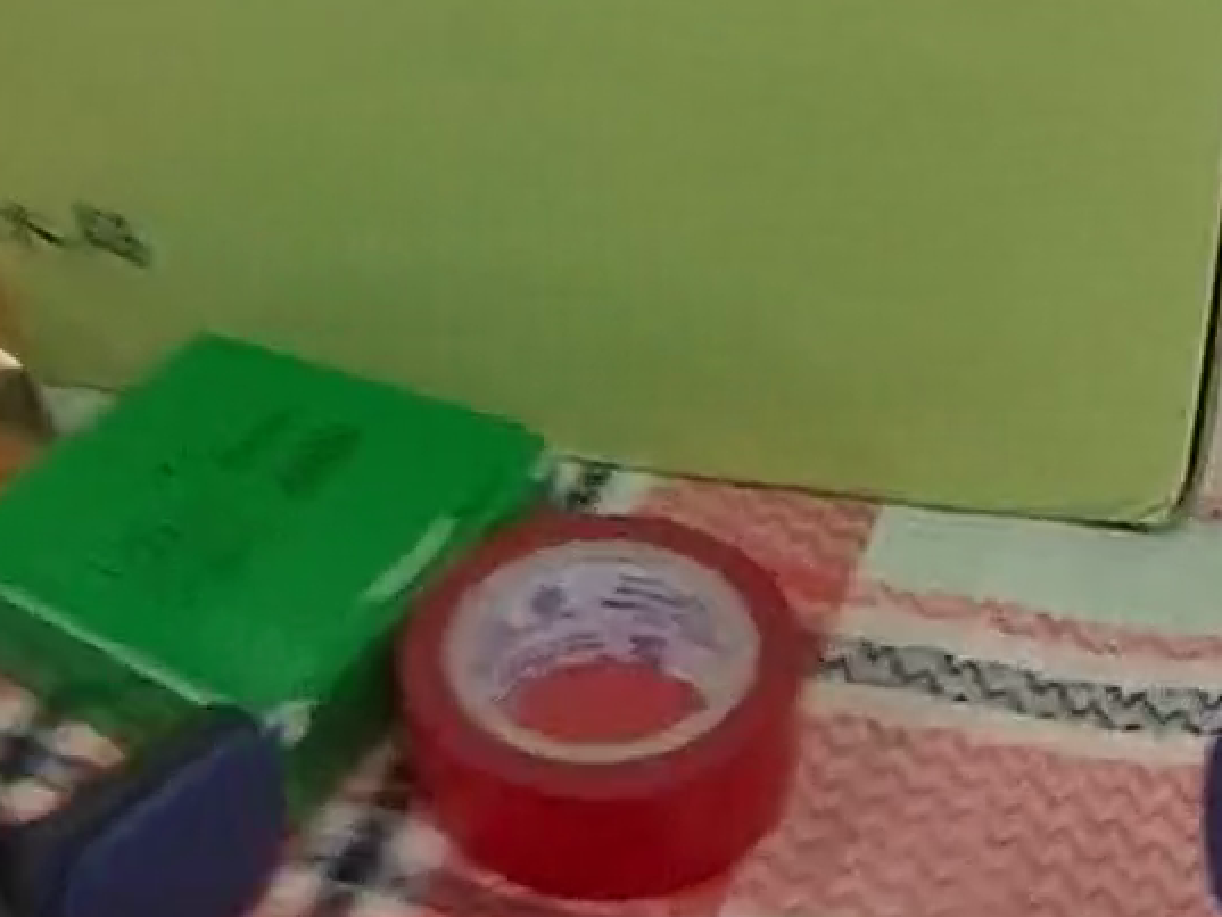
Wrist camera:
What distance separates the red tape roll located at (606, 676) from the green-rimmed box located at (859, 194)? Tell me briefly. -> 6.6 centimetres
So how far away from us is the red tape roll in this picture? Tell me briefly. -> Roughly 19.0 centimetres from the viewpoint.
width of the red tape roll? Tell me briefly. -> Something like 4.4 centimetres.
